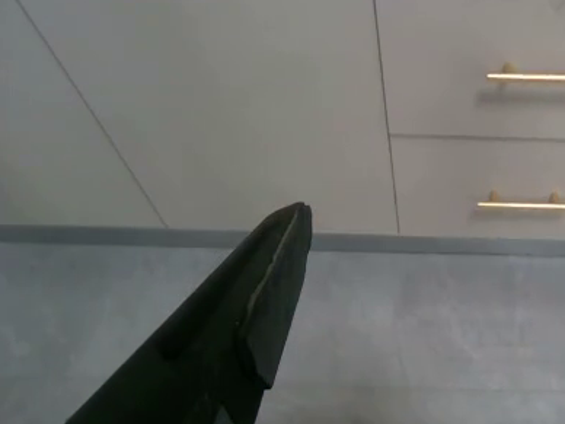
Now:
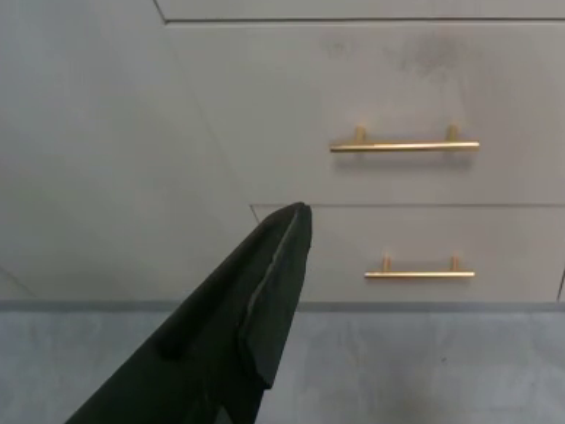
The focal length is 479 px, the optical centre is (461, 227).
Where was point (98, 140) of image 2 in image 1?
[279, 68]
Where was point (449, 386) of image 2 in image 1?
[533, 317]
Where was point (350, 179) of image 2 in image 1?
[487, 112]
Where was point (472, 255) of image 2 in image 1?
out of view
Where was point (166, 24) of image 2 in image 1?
out of view
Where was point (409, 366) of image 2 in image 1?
[496, 299]
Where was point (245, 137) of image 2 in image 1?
[409, 69]
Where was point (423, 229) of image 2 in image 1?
[536, 163]
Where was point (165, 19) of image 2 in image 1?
out of view
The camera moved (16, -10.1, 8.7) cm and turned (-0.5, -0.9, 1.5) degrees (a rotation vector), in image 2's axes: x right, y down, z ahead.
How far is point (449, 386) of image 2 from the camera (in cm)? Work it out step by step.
In image 1: (533, 317)
Lens distortion: small
Without the rotation = (533, 317) rotated by (0.5, 0.9, -1.5) degrees = (543, 311)
Shift in x = 543 - 449 = 94 px
Pixels from centre = 543 - 461 = 82 px
Depth = (focal length × move right - pixels from centre × move ahead) / shift = (479 × 16 - 82 × 8.7) / 94 = (7664 - 713.4) / 94 = 6950.6 / 94 = 73.9 cm
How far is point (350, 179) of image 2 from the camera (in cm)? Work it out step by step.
In image 1: (487, 112)
Lens distortion: small
Without the rotation = (487, 112) rotated by (0.5, 0.9, -1.5) degrees = (492, 107)
Shift in x = 492 - 350 = 142 px
Pixels from centre = 492 - 461 = 31 px
Depth = (focal length × move right - pixels from centre × move ahead) / shift = (479 × 16 - 31 × 8.7) / 142 = (7664 - 269.7) / 142 = 7394.3 / 142 = 52.1 cm
